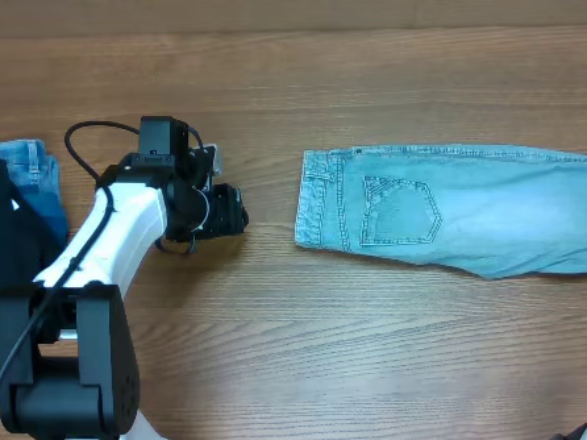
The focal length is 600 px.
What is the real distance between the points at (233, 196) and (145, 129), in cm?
16.6
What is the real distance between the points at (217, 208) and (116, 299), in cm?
35.6
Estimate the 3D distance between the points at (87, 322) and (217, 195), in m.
0.38
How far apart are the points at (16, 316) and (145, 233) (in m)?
0.16
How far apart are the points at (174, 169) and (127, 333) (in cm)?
24.0
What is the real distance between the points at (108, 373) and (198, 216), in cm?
34.1
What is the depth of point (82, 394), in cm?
46.0
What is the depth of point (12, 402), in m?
0.46
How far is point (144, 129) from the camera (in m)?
0.70
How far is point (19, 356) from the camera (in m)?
0.45
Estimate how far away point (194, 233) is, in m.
0.81
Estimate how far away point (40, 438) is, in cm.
48.1
